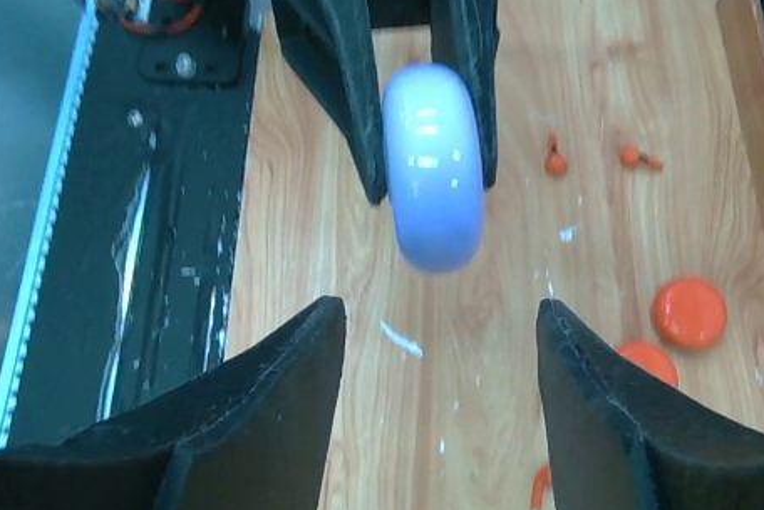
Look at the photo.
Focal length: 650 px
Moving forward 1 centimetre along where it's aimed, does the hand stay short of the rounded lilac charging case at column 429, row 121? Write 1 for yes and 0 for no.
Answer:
1
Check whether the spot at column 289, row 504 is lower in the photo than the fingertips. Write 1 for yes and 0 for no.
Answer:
1
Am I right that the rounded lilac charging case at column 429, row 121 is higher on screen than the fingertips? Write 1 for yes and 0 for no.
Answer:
1
